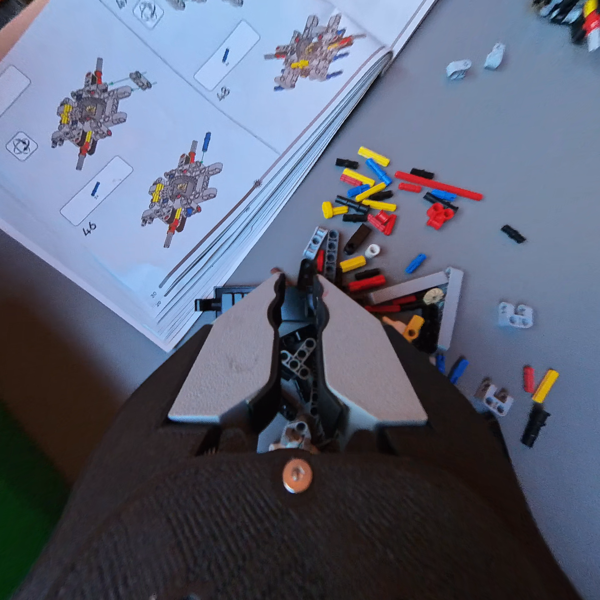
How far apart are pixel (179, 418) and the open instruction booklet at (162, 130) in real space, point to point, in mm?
199
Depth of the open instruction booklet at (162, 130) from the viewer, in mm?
177
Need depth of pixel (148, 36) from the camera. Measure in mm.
176
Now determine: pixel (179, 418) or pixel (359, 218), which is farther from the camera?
pixel (359, 218)
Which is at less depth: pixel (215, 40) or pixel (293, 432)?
pixel (293, 432)
